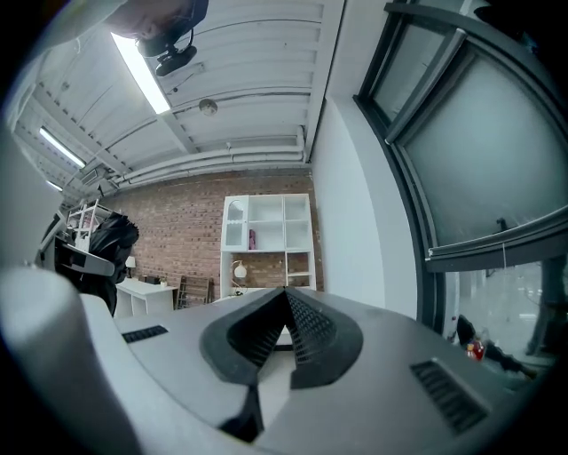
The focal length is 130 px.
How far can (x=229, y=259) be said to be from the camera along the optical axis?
159.1 cm

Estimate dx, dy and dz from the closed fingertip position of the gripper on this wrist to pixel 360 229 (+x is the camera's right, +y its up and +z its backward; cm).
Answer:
(48.0, 1.3, -68.0)

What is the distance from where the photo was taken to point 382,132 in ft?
2.58

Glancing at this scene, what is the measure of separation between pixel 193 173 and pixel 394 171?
2743 mm

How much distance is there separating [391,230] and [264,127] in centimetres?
202.8

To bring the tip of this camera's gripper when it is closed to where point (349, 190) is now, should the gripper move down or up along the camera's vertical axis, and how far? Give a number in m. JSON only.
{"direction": "up", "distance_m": 0.294}

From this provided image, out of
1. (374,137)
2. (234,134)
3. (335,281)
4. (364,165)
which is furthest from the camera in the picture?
(234,134)

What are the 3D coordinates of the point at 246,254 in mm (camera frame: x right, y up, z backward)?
(-533, -417, -1726)

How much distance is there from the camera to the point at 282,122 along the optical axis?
1.65m

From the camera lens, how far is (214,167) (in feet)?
6.27

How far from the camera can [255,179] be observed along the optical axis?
6.707ft

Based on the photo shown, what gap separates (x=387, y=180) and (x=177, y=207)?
2716mm

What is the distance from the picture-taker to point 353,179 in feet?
2.75

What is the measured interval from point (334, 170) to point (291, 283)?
1419 mm

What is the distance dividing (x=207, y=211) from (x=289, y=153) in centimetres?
151.0

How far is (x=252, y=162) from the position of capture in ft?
6.24

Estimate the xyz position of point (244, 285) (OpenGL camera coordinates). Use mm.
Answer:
(-545, -815, -1618)

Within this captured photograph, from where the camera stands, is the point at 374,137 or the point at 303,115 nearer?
the point at 374,137

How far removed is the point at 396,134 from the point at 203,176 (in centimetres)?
258.6

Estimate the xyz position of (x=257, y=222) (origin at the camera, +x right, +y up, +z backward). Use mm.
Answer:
(-328, 9, -1527)

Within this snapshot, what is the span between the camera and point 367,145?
77.9 cm

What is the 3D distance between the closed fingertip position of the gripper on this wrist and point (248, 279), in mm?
1747

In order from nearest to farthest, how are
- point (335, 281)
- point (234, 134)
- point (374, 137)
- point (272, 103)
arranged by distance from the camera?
point (374, 137) → point (335, 281) → point (272, 103) → point (234, 134)

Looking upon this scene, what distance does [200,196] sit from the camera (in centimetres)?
193.9

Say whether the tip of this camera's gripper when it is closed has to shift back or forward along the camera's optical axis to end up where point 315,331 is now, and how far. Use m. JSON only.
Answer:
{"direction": "back", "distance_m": 0.039}

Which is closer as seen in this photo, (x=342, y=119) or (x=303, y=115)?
(x=342, y=119)

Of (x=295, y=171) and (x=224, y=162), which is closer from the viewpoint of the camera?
(x=224, y=162)
